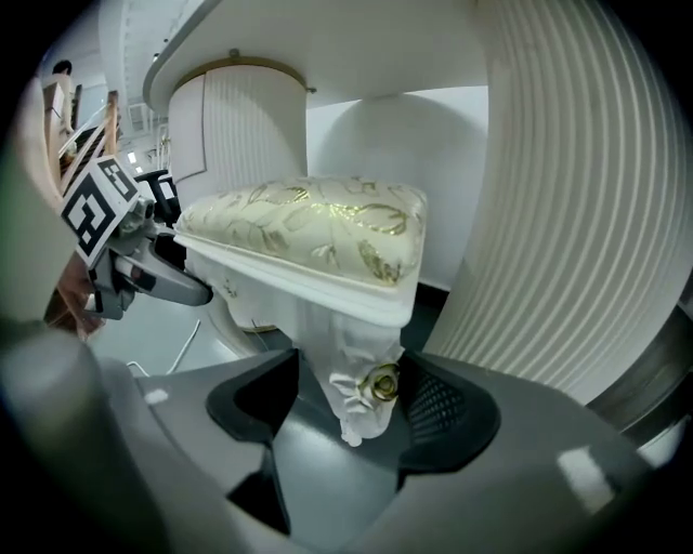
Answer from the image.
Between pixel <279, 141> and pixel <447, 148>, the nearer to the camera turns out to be pixel <279, 141>.
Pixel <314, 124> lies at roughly 53.5 cm from the camera.
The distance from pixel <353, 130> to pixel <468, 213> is 49.1 cm.
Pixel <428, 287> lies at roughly 62.0 cm from the camera.
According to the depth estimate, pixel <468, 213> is 42.6 cm from the camera.
